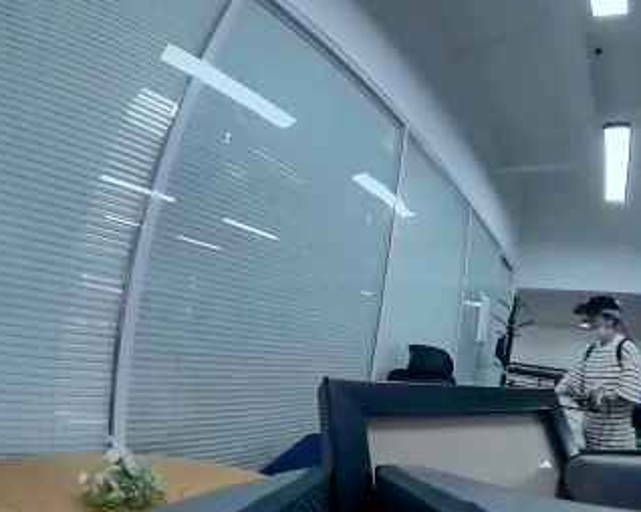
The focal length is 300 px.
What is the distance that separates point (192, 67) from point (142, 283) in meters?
0.653

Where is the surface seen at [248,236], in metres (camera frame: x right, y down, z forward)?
(-0.227, -0.064, 0.974)

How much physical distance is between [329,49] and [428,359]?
1.562 m

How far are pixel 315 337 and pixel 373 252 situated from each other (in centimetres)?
51.8

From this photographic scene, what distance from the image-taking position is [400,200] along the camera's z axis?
1618 mm

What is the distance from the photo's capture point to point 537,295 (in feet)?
12.054

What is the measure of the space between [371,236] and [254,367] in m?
0.803

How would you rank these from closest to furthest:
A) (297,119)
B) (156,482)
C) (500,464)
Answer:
(500,464)
(156,482)
(297,119)

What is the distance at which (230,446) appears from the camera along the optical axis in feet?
2.764

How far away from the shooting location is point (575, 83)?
1989 mm

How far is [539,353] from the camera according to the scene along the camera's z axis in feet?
12.079

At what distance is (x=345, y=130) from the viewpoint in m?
1.328

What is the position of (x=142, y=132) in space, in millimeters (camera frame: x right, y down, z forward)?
(-471, -343, 758)

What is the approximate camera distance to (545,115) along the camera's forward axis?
2439 mm

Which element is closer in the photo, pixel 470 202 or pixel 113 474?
pixel 113 474

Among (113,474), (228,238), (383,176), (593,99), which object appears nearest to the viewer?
(113,474)

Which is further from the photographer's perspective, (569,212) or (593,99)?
(569,212)

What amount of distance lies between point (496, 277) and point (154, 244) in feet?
10.690

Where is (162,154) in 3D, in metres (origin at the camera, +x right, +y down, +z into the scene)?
(-0.428, -0.288, 0.796)

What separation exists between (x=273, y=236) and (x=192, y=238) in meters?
0.278

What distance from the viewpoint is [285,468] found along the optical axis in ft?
2.539

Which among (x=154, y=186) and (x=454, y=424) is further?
(x=154, y=186)

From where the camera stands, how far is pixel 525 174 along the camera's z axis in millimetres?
3337
